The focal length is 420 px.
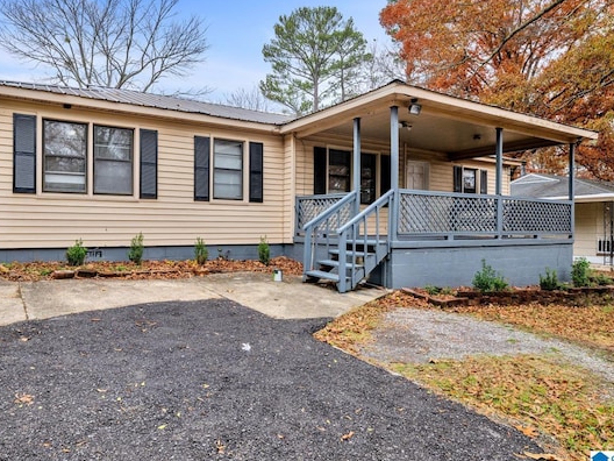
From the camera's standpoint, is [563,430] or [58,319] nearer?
[563,430]

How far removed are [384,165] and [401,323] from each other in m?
6.44

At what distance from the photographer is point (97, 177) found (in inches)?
292

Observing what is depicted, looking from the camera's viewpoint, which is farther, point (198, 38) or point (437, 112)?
point (198, 38)

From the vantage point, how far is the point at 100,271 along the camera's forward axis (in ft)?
21.4

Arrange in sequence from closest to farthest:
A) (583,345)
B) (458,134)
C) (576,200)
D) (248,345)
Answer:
(248,345) < (583,345) < (458,134) < (576,200)

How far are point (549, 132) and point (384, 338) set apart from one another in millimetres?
7258

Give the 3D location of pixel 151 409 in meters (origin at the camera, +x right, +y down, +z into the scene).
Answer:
(-0.88, 1.01, 2.35)

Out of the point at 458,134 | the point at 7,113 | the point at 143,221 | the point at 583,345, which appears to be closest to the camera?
the point at 583,345

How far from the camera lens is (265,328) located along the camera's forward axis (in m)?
4.20

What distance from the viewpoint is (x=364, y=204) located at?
1035 centimetres

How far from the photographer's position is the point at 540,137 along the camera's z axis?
31.7ft

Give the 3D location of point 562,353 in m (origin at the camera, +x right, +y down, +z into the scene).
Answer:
(2.44, 1.18, 4.20)

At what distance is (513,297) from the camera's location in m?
7.11

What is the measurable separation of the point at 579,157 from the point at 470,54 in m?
8.69

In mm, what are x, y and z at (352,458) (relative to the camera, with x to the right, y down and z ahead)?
(215, 1080, 2025)

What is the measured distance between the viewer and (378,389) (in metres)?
2.90

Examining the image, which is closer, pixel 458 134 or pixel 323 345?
pixel 323 345

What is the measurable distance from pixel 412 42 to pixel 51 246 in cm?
1744

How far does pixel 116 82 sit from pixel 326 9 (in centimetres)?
1060

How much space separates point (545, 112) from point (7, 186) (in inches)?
505

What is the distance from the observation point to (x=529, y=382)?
3.26 metres

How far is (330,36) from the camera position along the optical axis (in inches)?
806
